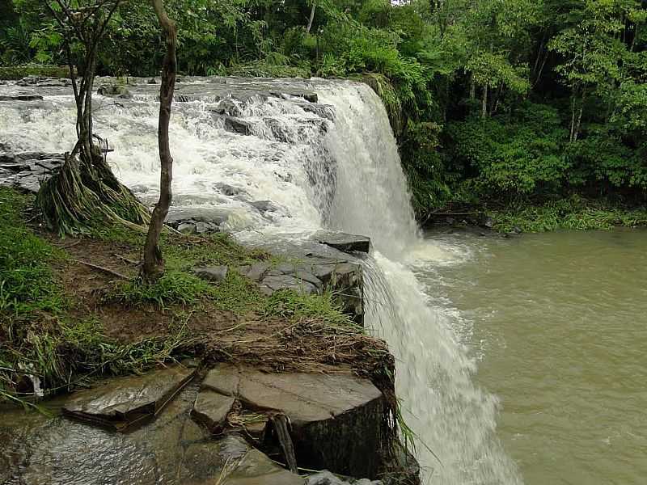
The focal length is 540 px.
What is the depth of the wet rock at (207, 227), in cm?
505.1
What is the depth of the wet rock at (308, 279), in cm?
401.6
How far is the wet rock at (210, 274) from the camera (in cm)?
382.4
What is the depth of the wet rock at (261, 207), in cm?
610.2
